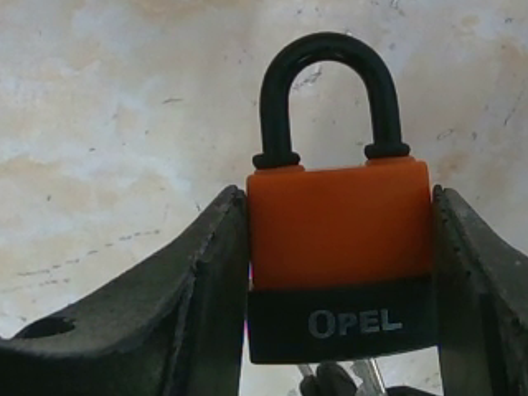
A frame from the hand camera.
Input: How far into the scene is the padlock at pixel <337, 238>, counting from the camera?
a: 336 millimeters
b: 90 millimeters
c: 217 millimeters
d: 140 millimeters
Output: d
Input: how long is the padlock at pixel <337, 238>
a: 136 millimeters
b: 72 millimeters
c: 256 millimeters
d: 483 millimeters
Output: b
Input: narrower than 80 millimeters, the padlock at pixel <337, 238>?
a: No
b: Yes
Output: b
